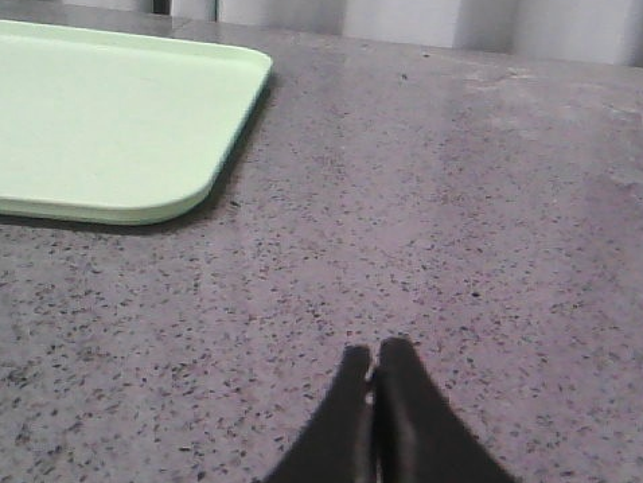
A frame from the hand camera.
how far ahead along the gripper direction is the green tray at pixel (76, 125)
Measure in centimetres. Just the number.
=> 27.1
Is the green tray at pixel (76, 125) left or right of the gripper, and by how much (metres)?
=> 0.173 to the left
